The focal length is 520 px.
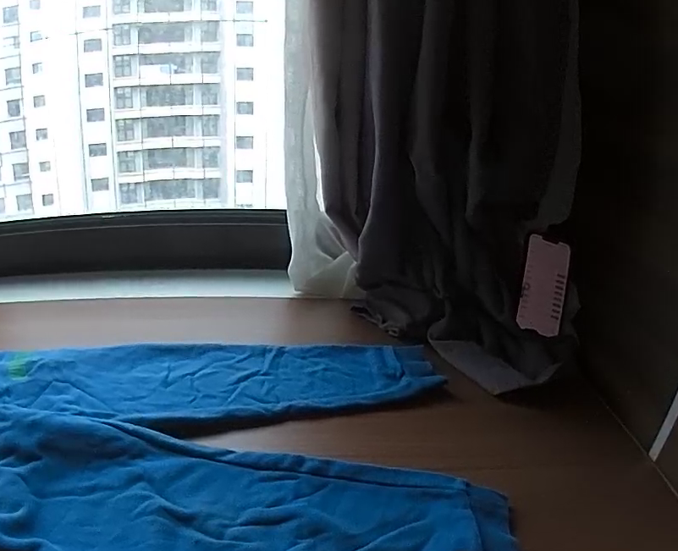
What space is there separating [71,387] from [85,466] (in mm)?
121

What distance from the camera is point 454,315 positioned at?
662mm

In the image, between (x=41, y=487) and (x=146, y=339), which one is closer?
(x=41, y=487)

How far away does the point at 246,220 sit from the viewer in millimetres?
797

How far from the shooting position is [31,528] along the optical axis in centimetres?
29.2

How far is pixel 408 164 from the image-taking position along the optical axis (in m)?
0.612

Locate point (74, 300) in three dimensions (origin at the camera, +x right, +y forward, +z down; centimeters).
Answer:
(-37.1, 66.7, 2.5)

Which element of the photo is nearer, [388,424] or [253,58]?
[388,424]

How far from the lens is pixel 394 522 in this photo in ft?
1.187

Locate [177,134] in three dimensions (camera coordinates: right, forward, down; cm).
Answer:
(-23.8, 76.5, -22.9)

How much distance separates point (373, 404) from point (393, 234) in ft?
0.746

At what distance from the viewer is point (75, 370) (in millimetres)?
484

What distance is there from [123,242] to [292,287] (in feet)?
0.898

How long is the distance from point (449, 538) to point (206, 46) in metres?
0.707

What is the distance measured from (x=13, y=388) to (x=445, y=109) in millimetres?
562

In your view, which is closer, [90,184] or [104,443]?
[104,443]

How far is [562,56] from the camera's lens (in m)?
0.576

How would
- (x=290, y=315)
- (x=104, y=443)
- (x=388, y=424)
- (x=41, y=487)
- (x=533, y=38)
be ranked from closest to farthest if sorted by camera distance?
(x=41, y=487), (x=104, y=443), (x=388, y=424), (x=533, y=38), (x=290, y=315)

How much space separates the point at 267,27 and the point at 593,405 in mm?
676

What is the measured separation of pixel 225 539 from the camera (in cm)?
32.6

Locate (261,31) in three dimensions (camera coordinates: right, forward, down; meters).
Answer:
(-0.094, 0.718, -0.373)

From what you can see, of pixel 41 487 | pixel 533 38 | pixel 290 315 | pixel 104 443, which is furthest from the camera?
pixel 290 315

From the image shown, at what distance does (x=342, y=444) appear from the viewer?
0.450 metres
